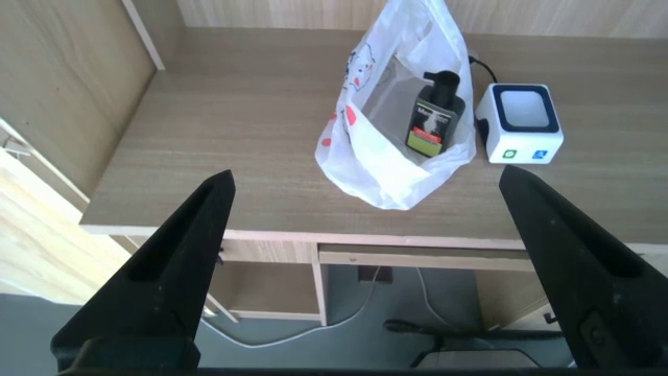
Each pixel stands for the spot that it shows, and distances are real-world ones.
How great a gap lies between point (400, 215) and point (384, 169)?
0.077 metres

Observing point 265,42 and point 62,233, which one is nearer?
point 62,233

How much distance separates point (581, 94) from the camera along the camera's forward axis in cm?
59.4

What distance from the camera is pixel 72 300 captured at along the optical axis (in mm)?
1028

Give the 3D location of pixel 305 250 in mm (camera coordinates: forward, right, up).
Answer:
(527, -33, -84)

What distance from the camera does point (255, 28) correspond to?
0.697 metres

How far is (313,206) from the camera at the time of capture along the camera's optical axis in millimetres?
467

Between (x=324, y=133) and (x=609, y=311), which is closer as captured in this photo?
(x=609, y=311)

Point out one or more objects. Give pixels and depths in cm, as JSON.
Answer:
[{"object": "scanner", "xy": [519, 123], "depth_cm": 47.6}]

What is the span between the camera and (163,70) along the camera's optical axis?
62.7 centimetres

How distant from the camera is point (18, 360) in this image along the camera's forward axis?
1054 millimetres

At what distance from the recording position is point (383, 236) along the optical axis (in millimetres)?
444

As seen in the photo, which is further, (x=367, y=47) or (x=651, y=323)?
(x=367, y=47)

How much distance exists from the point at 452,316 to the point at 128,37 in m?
1.056

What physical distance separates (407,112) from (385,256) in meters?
0.235

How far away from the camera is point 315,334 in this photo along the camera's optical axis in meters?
1.025

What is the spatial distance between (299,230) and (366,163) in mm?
121

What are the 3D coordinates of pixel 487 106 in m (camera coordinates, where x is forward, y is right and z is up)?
(0.506, 0.237, 0.130)
